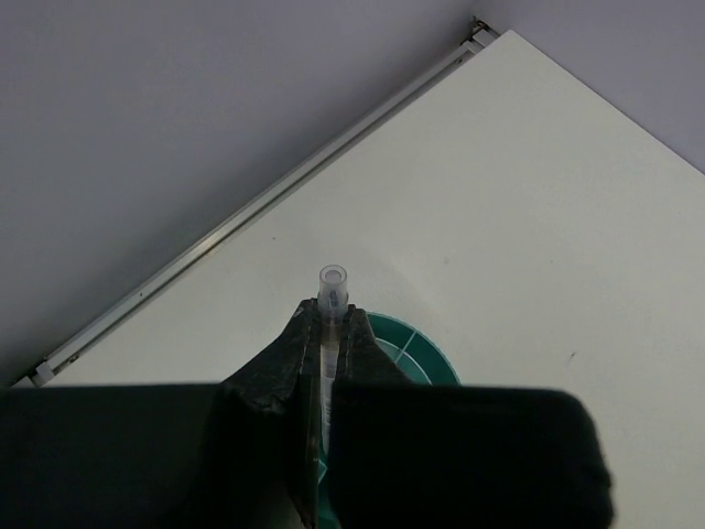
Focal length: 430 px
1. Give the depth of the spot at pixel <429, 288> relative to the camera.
41.0 cm.
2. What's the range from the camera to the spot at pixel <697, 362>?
39.3 cm.
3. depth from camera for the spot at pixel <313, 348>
11.0 cm.
